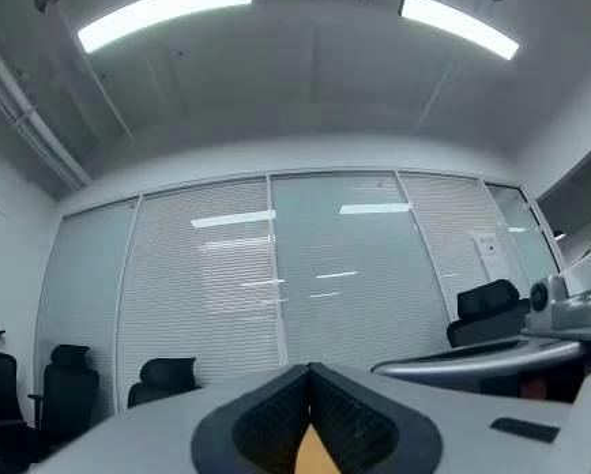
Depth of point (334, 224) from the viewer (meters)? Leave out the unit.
1.372
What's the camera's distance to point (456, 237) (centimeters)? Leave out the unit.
133.7
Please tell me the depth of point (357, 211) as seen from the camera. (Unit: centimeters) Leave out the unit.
142.4
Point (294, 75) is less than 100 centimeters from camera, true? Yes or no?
No.
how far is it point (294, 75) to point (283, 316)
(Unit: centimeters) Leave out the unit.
227.3
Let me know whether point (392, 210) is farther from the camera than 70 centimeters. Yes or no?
Yes.
